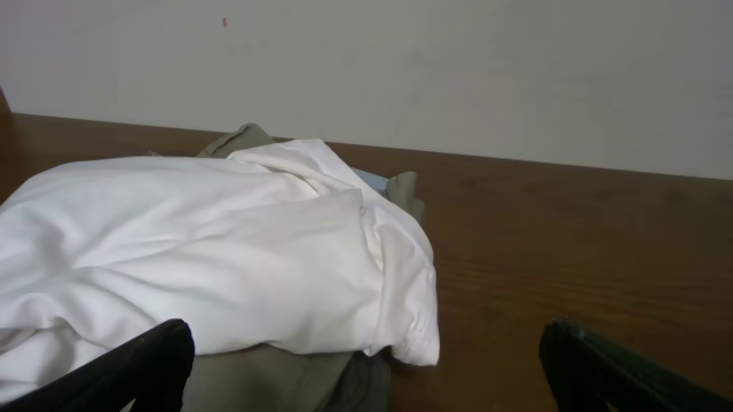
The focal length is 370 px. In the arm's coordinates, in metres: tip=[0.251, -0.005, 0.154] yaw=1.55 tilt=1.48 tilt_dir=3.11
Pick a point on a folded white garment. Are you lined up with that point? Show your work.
Folded white garment: at (218, 263)
Where the gripper would land if it went straight down: below the picture
Gap right in the picture: about -0.075 m
Gap up in the picture: about 0.093 m
Picture right, in the arm's axes = (cos(yaw), sin(yaw)) = (cos(1.55), sin(1.55)) = (0.021, 1.000)
Picture up, in the arm's axes = (-sin(yaw), cos(yaw)) = (-1.000, 0.021)
Move = gap right * picture right + gap up * picture up = -0.075 * (0.021, 1.000) + 0.093 * (-1.000, 0.021) = (-0.095, -0.073) m
Target = tip + move = (0.251, -0.005) + (-0.095, -0.073) = (0.156, -0.078) m
Distance to move = sqrt((-0.095)^2 + (-0.073)^2) = 0.120 m
Lined up (within 0.02 m)? 0.120 >= 0.02, so no
